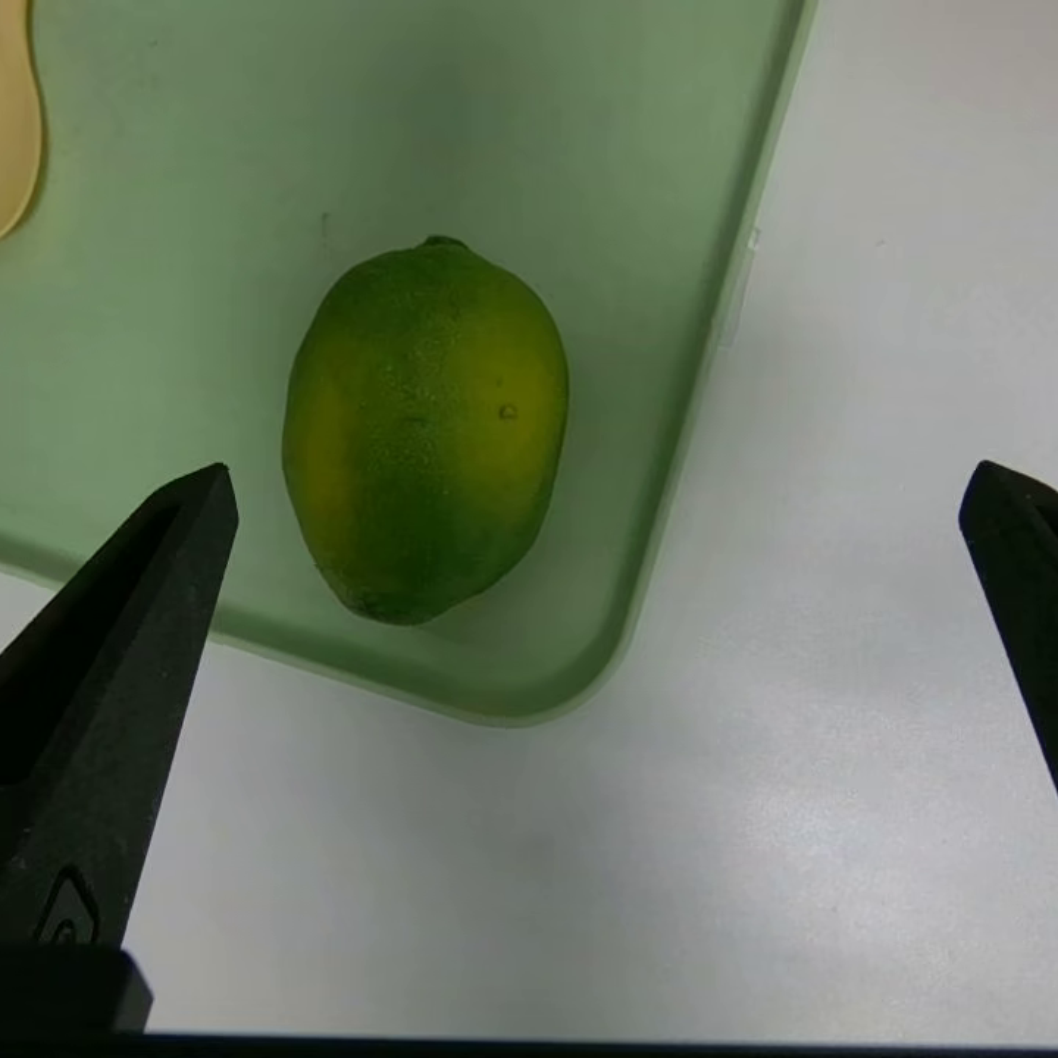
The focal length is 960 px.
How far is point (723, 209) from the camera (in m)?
0.239
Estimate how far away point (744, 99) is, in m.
0.237
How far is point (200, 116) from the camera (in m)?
0.255
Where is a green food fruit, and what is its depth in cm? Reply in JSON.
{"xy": [425, 425], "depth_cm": 18.7}
